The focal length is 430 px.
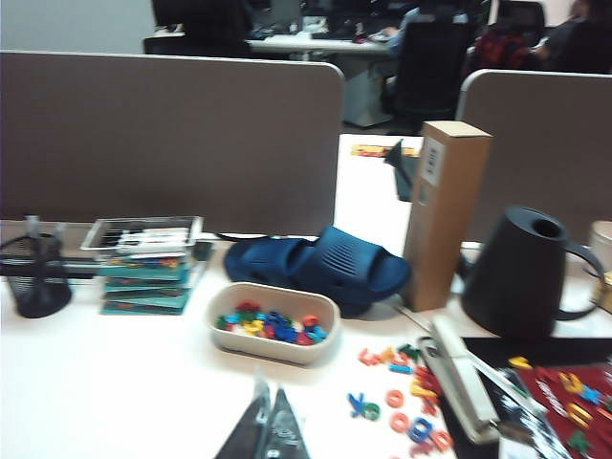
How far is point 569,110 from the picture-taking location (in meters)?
0.71

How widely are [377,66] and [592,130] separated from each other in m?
2.86

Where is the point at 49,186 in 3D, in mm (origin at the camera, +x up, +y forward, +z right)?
(75, 795, -477)

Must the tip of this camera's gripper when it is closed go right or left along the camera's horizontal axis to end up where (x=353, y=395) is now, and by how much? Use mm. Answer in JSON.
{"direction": "right", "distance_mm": 62}

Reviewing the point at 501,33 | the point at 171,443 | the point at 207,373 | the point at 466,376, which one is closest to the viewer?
the point at 171,443

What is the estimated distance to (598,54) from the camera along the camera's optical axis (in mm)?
1721

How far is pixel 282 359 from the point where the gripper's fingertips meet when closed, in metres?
0.53

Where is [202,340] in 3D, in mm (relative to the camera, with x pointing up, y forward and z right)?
(-163, 632, -158)

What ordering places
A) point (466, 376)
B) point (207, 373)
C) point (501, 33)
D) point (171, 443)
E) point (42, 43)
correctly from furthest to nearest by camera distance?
point (42, 43)
point (501, 33)
point (207, 373)
point (466, 376)
point (171, 443)

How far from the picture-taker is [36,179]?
2.585 feet

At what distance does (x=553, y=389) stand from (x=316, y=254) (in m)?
0.36

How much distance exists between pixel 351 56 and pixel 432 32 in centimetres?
106.8

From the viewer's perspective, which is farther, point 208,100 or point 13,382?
point 208,100

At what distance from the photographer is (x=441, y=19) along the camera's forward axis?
2445 mm

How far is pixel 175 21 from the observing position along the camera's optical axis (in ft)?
5.96

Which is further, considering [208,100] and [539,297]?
[208,100]

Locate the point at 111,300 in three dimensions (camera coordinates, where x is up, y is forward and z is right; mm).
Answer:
(-114, 683, -313)

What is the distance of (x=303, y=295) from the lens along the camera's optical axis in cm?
65.4

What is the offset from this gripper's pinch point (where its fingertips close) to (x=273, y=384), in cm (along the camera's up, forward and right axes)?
(-16.7, 47.3, -4.0)

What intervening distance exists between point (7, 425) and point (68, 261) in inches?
13.40

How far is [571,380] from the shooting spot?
579 millimetres

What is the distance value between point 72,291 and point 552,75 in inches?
33.22

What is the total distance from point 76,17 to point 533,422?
2.77 metres

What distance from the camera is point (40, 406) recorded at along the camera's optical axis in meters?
0.53

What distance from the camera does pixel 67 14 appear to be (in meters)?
2.34

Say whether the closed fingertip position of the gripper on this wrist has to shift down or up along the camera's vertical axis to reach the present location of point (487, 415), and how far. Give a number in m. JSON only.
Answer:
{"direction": "down", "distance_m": 0.176}
